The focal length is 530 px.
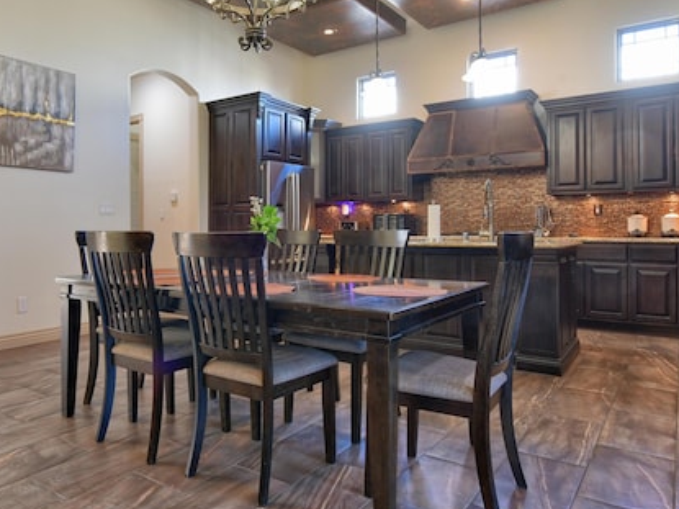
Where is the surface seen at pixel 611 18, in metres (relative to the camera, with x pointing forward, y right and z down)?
(5.56, 2.70, -2.38)

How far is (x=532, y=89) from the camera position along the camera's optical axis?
593 cm

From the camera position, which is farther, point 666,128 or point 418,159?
point 418,159

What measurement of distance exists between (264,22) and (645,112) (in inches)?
153

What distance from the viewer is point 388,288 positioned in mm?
2330

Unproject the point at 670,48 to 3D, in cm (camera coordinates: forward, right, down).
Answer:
(540, 315, -200)

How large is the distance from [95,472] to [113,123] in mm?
3508

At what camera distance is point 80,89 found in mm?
4315

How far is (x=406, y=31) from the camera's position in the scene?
6584mm

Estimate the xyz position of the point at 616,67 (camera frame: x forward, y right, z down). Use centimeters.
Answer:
(557, 274, -188)

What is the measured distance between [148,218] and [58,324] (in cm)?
239

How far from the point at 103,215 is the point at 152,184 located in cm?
169

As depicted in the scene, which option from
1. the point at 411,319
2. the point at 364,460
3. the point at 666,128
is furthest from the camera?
the point at 666,128

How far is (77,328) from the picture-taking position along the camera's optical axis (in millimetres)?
2659

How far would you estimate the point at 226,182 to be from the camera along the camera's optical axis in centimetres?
569

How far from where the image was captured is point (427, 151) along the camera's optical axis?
6.00 meters

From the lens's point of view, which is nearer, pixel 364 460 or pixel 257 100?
pixel 364 460

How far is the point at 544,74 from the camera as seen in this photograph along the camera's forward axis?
5888mm

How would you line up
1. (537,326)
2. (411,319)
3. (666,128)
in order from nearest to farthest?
(411,319) < (537,326) < (666,128)

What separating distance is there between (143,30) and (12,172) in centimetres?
194

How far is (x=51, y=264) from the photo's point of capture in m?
4.17

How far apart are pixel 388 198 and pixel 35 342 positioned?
4216 millimetres

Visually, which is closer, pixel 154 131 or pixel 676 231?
pixel 676 231
